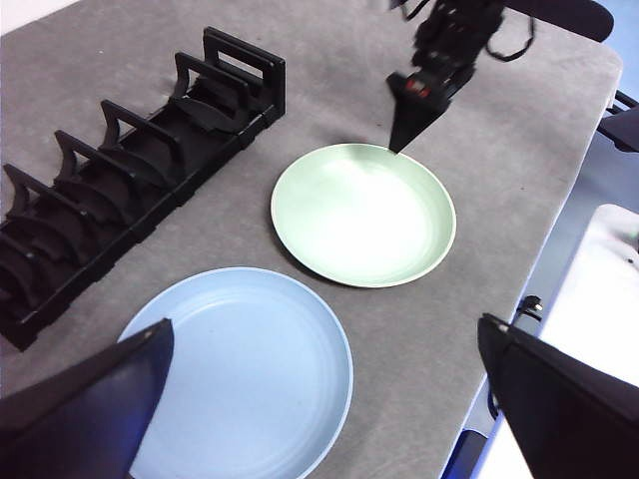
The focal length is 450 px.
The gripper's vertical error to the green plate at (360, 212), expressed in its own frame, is 0.078 meters down.
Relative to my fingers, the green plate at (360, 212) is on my right.
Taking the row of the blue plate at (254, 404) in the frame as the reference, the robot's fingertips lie above it.
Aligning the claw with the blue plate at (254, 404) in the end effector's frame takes 0.061 meters left and 0.191 meters down.
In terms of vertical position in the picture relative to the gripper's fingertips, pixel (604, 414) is further down.
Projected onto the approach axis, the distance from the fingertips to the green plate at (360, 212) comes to 0.376 meters.
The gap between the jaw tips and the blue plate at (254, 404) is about 0.279 meters.
